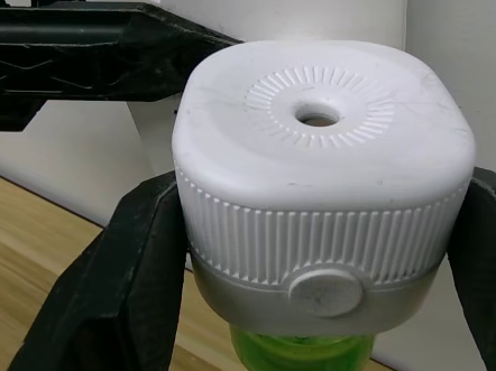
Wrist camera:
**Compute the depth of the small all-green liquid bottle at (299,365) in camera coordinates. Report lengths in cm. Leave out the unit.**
10.3

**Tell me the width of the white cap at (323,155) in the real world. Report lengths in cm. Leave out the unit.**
5.0

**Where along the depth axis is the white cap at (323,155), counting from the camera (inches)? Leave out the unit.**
2.9

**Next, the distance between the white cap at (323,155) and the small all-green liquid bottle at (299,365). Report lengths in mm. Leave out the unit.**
59

